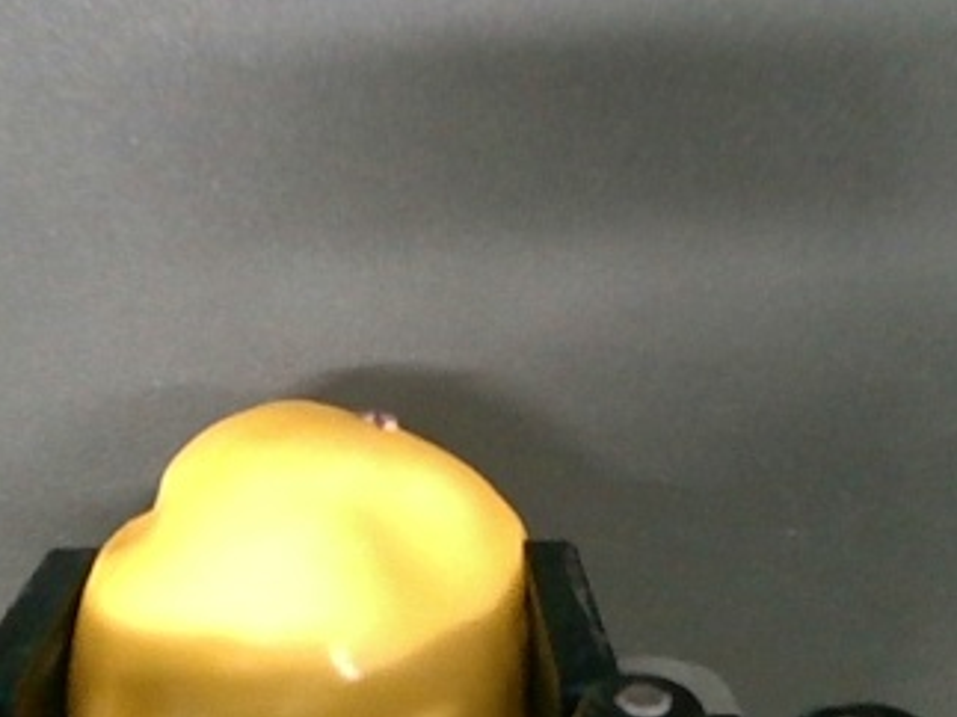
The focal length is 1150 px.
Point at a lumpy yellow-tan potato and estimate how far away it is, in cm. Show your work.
Pixel: (294, 679)
Edges: (72, 657), (522, 657)
Size in the image = 522 - 72 = 450 px
True size ≈ 5.3 cm
Distance = focal length · true size / size in the image = 1150 · 5.3 / 450 = 13.5 cm
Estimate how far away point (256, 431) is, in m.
0.149
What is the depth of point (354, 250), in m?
0.169
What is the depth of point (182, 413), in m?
0.176
